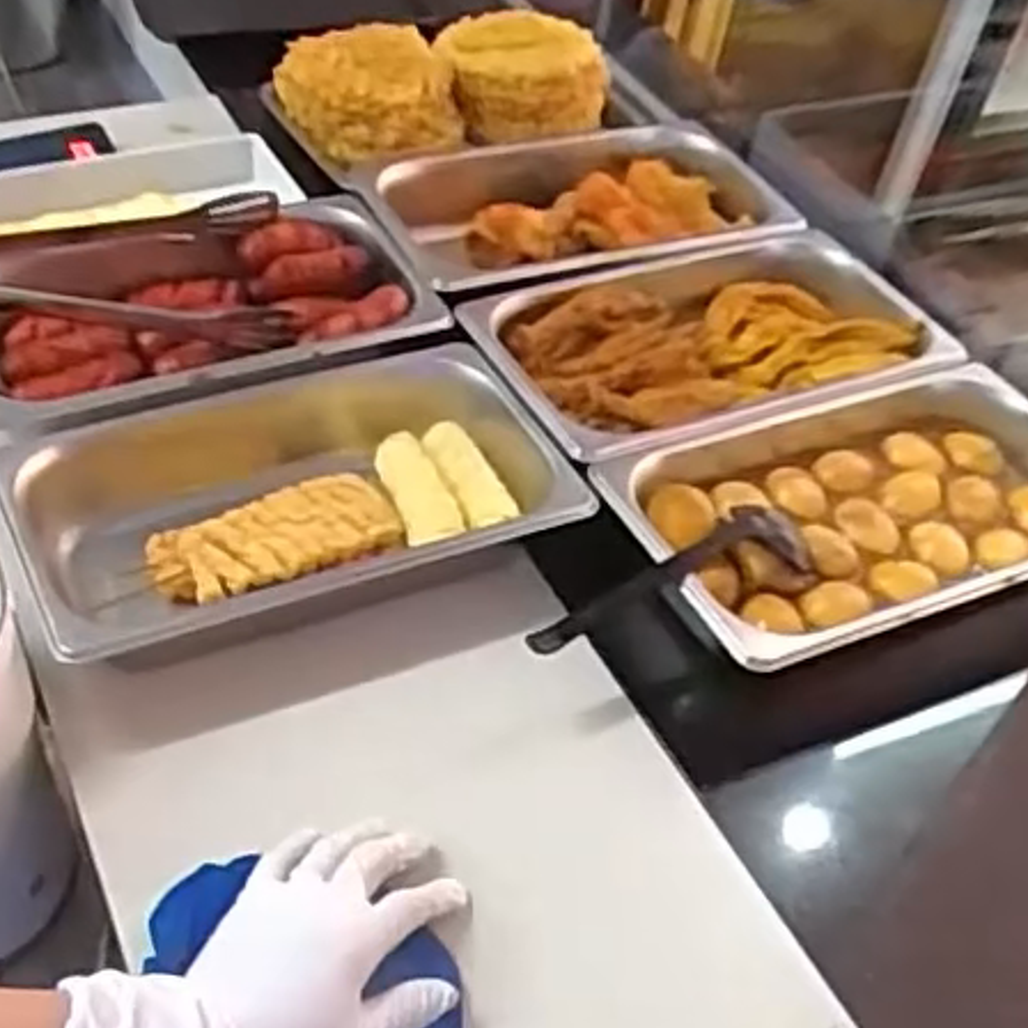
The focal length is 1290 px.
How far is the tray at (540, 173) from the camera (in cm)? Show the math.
Edge pixels: (389, 232), (759, 175)
Real size across the line of sight ≈ 29.5 cm
Apparent size = √((759 - 389)² + (232 - 175)²) = 374 px
Depth = focal length × real size / apparent size = 1290 × 29.5 / 374 = 101.8 cm
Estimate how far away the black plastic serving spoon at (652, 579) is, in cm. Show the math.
Edge pixels: (526, 636), (807, 547)
Real size across the line of sight ≈ 16.5 cm
Apparent size = √((807 - 526)² + (636 - 547)²) = 295 px
Depth = focal length × real size / apparent size = 1290 × 16.5 / 295 = 72.2 cm
